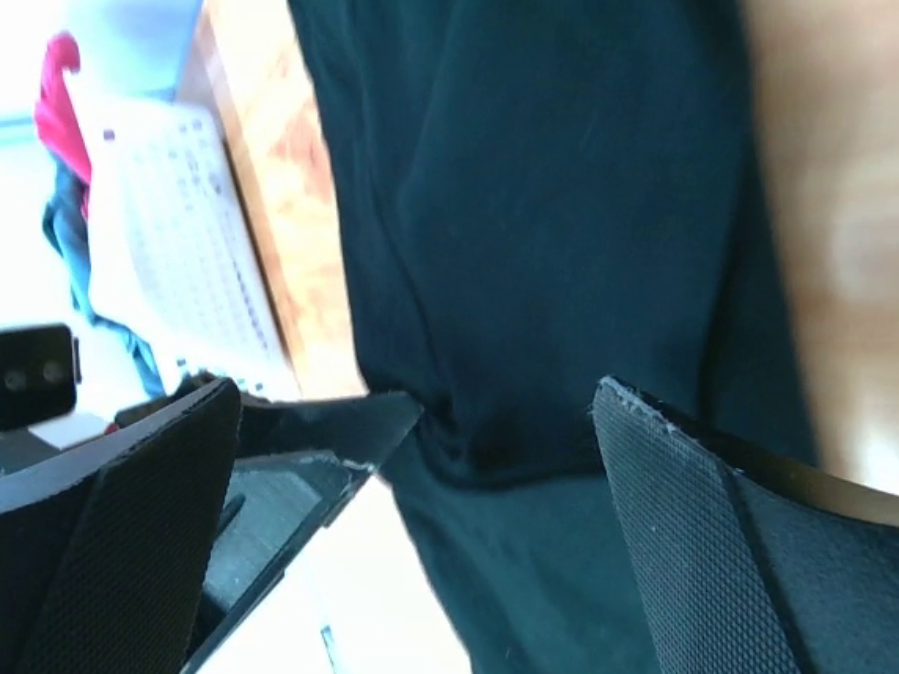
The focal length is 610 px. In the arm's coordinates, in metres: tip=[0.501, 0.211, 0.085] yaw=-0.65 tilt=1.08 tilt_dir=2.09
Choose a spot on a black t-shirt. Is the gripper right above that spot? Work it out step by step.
Black t-shirt: at (536, 102)
Where the gripper would land: (583, 338)
Error right in the picture ≈ -0.026 m
Error up in the picture ≈ 0.061 m
Picture right, in the arm's axes = (cos(yaw), sin(yaw)) = (cos(-0.65), sin(-0.65)) = (0.796, -0.605)
Picture up, in the arm's axes = (-sin(yaw), cos(yaw)) = (0.605, 0.796)
Move = error right · picture right + error up · picture up = -0.026 · (0.796, -0.605) + 0.061 · (0.605, 0.796) = (0.016, 0.064) m
Goal = tip + move = (0.501, 0.211) + (0.016, 0.064) = (0.517, 0.275) m
Length of the move = √(0.016² + 0.064²) = 0.066 m
Lined up (within 0.02 m)? 0.066 ≥ 0.02, so no
